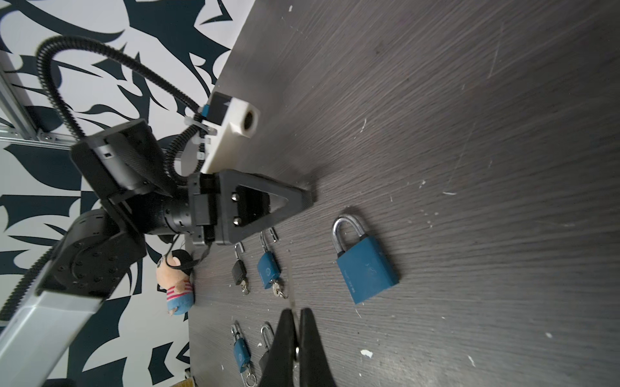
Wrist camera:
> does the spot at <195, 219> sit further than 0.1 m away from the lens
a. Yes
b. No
a
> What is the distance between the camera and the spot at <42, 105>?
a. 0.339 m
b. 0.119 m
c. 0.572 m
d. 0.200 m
c
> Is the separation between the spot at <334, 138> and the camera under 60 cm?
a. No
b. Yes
b
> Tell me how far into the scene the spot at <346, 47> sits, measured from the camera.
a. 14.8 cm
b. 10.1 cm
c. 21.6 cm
c
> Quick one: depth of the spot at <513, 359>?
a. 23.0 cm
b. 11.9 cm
b
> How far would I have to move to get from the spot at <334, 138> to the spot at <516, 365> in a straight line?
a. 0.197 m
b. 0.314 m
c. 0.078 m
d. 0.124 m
a
